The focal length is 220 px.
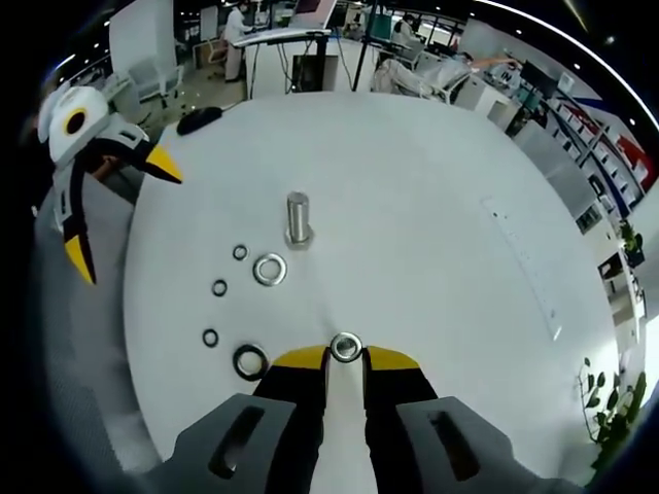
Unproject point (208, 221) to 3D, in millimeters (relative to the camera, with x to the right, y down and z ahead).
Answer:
(-160, -37, 235)

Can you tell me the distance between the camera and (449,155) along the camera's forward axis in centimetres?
38.3

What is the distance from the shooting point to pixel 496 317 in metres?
0.222

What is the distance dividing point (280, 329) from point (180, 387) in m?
0.128

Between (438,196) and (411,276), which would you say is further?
(438,196)

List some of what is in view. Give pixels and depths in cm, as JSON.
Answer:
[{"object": "small washer", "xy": [346, 347], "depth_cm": 12.9}]

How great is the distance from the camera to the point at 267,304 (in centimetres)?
20.0

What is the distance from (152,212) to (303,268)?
246 millimetres

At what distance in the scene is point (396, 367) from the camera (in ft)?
0.290

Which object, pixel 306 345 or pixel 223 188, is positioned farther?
pixel 223 188

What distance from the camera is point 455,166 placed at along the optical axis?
14.44 inches

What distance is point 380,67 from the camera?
150.3cm

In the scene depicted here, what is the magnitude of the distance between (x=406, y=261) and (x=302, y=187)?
16.2 centimetres

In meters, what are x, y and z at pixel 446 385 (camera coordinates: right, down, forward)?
(0.114, 0.140, 0.177)

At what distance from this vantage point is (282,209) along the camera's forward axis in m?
0.257

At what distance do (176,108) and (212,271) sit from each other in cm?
310.2

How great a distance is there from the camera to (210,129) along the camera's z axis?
33.6cm

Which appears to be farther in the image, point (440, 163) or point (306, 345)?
point (440, 163)
